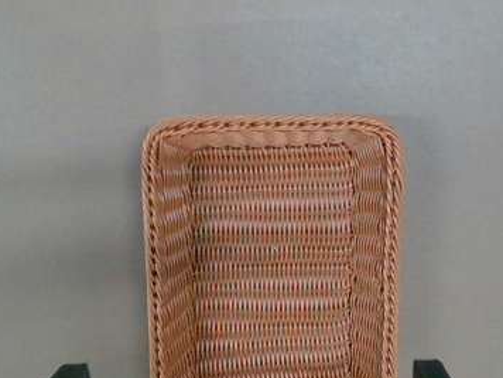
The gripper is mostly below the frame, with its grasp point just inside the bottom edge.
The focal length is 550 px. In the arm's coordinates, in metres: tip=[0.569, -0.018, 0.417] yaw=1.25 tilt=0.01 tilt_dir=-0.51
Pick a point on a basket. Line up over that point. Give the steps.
Basket: pixel (271, 213)
Spot straight below the gripper: (275, 180)
Gap right in the image ~ -0.004 m
Gap up in the image ~ -0.033 m
Image right, in the arm's axes = (cos(yaw), sin(yaw)) = (cos(1.25), sin(1.25)) = (0.315, 0.949)
Image up, in the arm's axes = (-sin(yaw), cos(yaw)) = (-0.949, 0.315)
Move = gap right * image right + gap up * image up = -0.004 * (0.315, 0.949) + (-0.033) * (-0.949, 0.315) = (0.030, -0.014) m
New position = tip + move = (0.569, -0.018) + (0.030, -0.014) = (0.599, -0.032) m
Distance to move = sqrt(0.030**2 + (-0.014)**2) = 0.033 m
Lined up before moving (within 0.02 m)? 0.033 >= 0.02, so no
